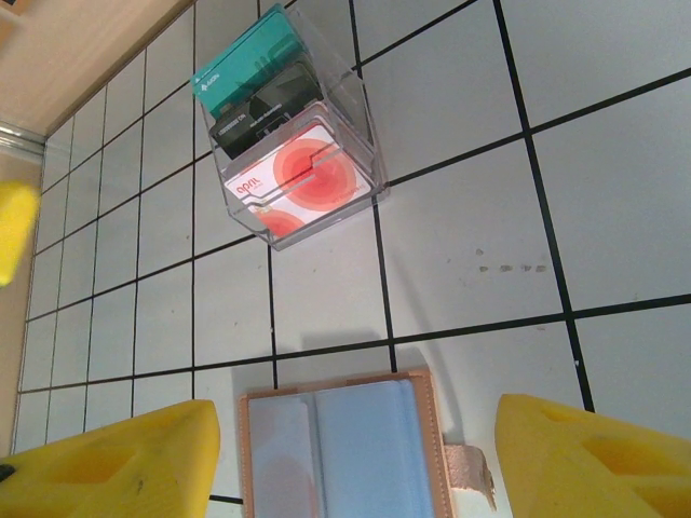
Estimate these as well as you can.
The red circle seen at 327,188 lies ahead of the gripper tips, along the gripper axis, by 202mm.
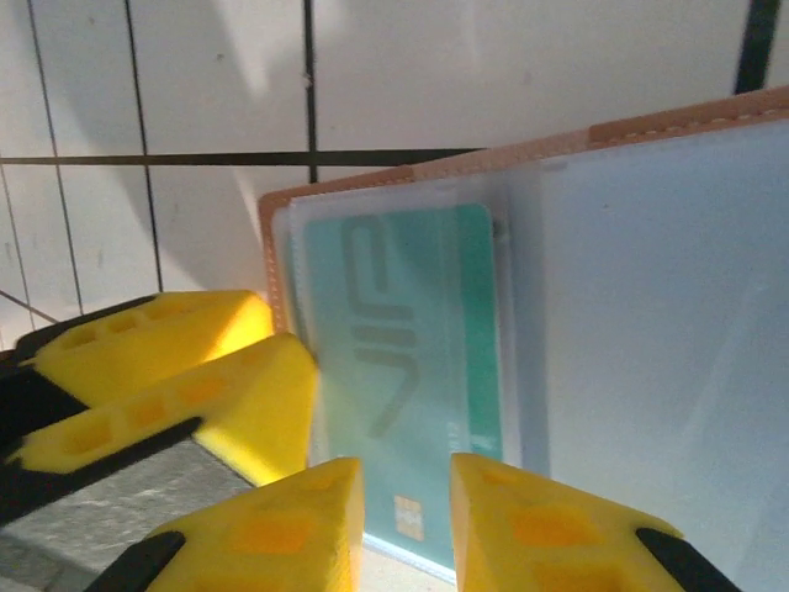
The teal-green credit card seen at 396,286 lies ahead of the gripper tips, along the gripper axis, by 37mm.
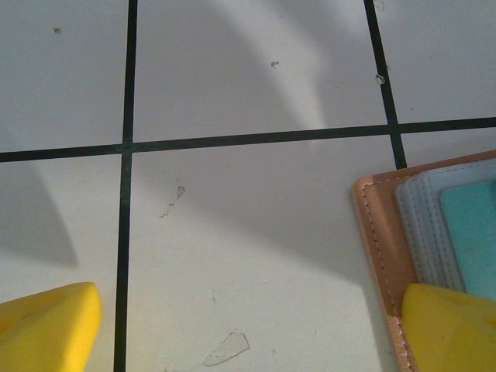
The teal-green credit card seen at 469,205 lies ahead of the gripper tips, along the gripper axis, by 14mm.
